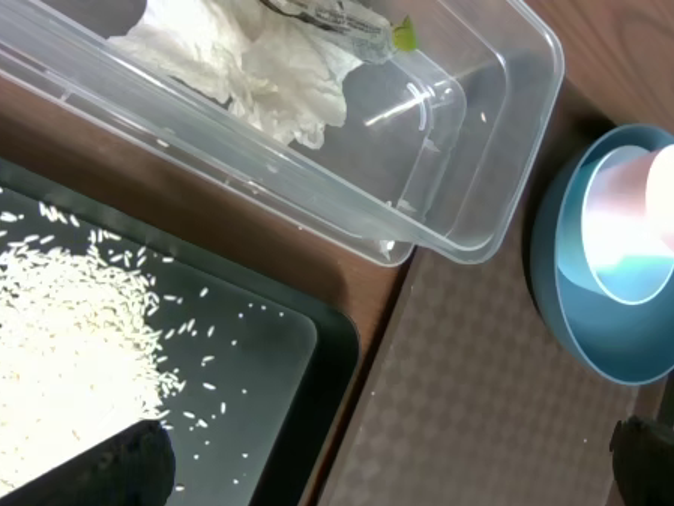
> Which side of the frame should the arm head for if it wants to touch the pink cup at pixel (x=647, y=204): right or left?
right
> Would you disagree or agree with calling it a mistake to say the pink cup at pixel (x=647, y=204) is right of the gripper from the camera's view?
disagree
